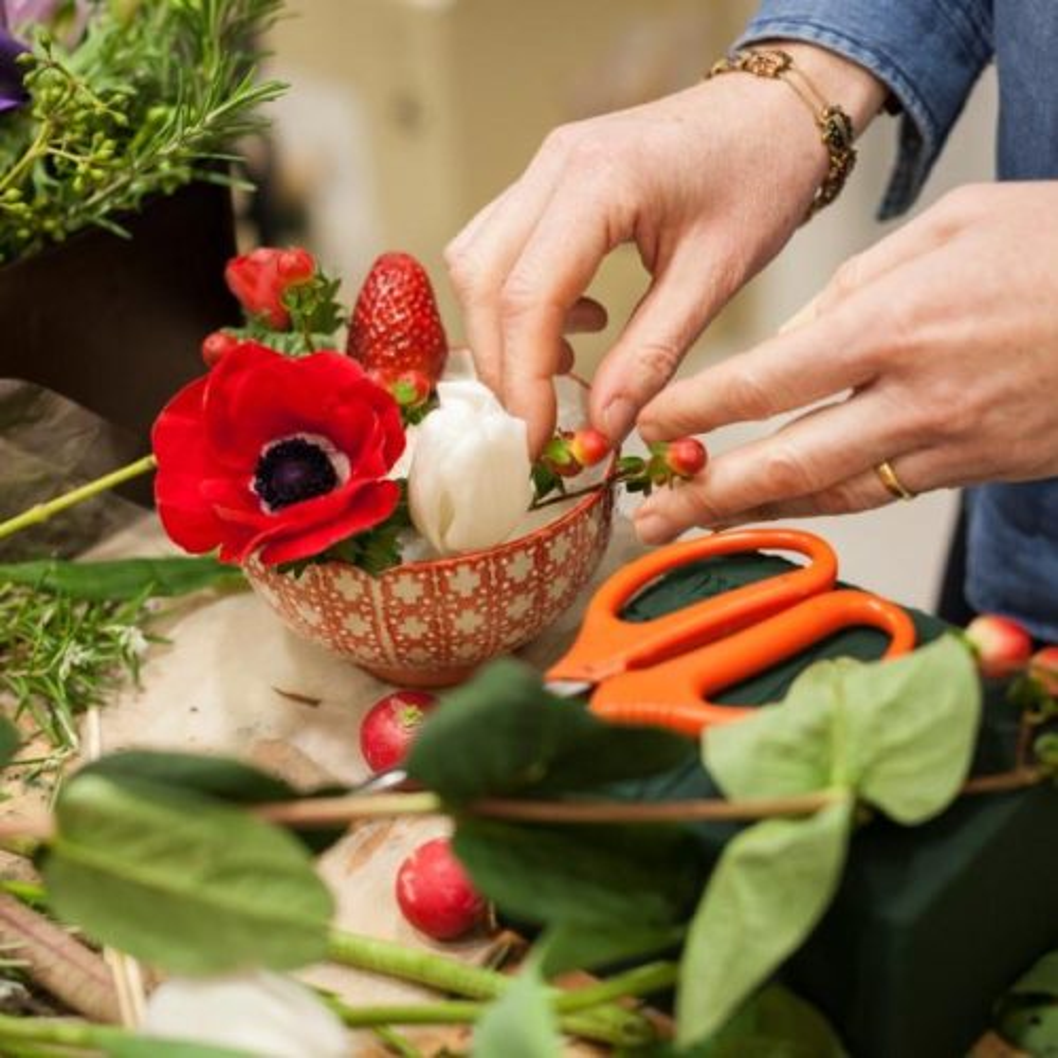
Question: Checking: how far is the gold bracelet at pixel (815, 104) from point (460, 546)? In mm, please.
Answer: 238 millimeters

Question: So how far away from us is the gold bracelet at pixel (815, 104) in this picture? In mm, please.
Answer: 834 millimeters

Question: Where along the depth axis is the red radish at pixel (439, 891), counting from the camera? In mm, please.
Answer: 660 millimeters

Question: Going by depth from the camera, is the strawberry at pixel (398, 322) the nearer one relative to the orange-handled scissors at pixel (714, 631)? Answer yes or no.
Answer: no

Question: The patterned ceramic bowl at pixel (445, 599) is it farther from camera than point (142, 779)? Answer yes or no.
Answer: yes

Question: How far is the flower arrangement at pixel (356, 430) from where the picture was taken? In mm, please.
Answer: 700 millimeters

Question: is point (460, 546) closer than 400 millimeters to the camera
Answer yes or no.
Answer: no

